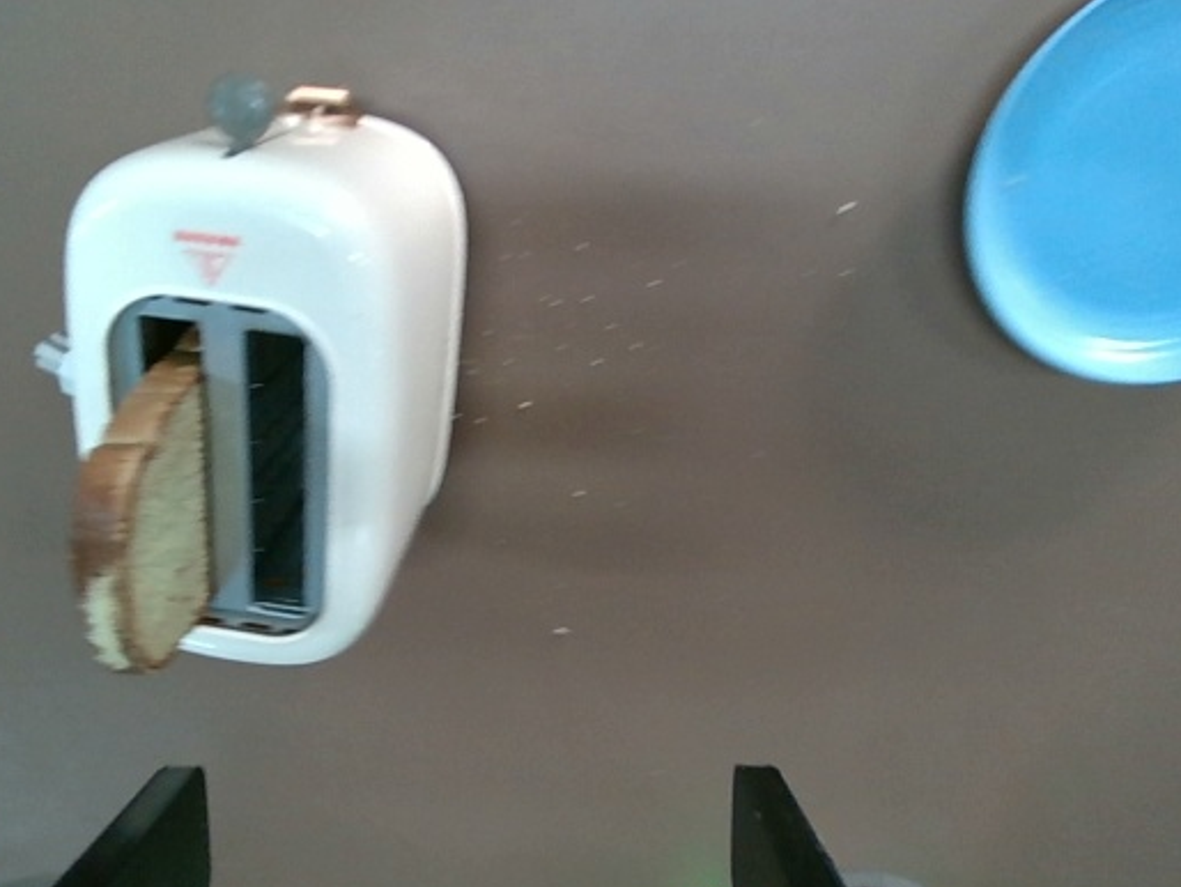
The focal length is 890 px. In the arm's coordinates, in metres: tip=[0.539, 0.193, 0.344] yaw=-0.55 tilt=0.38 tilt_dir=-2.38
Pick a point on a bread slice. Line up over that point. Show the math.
Bread slice: pixel (141, 541)
Where the gripper would land: (572, 276)
Gap right in the picture ≈ -0.139 m
Gap up in the picture ≈ -0.034 m
Picture right, in the arm's axes = (cos(yaw), sin(yaw)) = (cos(-0.55), sin(-0.55)) = (0.853, -0.523)
Picture up, in the arm's axes = (-sin(yaw), cos(yaw)) = (0.523, 0.853)
Move = gap right × picture right + gap up × picture up = -0.139 × (0.853, -0.523) + (-0.034) × (0.523, 0.853) = (-0.136, 0.044) m
New position = tip + move = (0.539, 0.193) + (-0.136, 0.044) = (0.403, 0.237) m
Distance to move = √((-0.136)² + 0.044²) = 0.143 m
Lined up before moving (within 0.02 m)? 0.143 ≥ 0.02, so no
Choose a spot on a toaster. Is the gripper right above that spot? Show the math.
Toaster: pixel (299, 237)
Where the gripper would land: (572, 276)
Gap right in the picture ≈ -0.088 m
Gap up in the picture ≈ 0.059 m
Picture right, in the arm's axes = (cos(yaw), sin(yaw)) = (cos(-0.55), sin(-0.55)) = (0.853, -0.523)
Picture up, in the arm's axes = (-sin(yaw), cos(yaw)) = (0.523, 0.853)
Move = gap right × picture right + gap up × picture up = -0.088 × (0.853, -0.523) + 0.059 × (0.523, 0.853) = (-0.044, 0.096) m
New position = tip + move = (0.539, 0.193) + (-0.044, 0.096) = (0.495, 0.289) m
Distance to move = √((-0.044)² + 0.096²) = 0.106 m
Lined up (within 0.02 m)? 0.106 ≥ 0.02, so no
